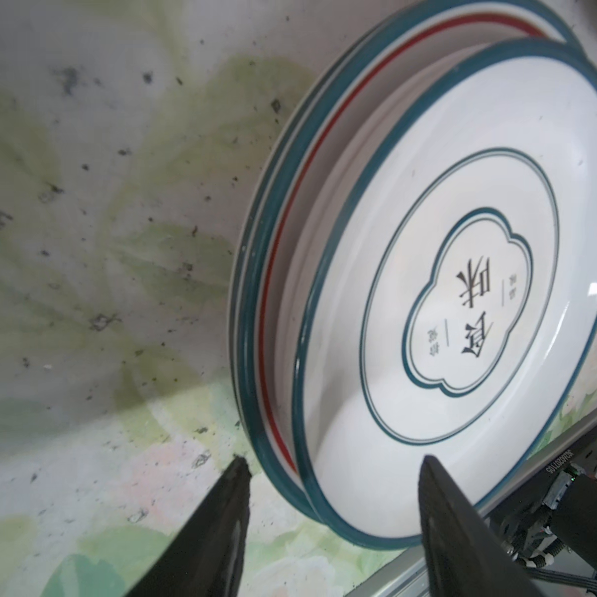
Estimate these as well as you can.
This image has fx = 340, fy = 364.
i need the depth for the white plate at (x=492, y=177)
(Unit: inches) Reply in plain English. Somewhere near 4.8in.
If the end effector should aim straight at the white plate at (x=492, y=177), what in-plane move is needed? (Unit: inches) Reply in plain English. 2.2in to the right and 2.6in up, roughly.
